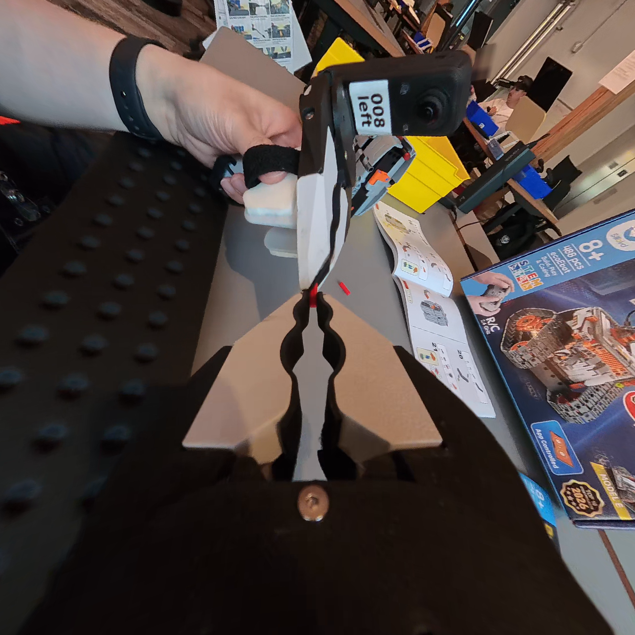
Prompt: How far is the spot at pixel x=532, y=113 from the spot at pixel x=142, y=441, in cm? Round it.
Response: 297 cm

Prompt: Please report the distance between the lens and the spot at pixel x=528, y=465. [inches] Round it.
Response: 13 in

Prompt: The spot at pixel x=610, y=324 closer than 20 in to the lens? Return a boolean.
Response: true

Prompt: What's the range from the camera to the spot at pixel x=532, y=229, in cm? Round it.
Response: 227 cm

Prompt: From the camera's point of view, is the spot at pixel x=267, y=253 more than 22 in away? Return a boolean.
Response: false

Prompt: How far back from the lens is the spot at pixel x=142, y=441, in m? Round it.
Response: 0.07 m

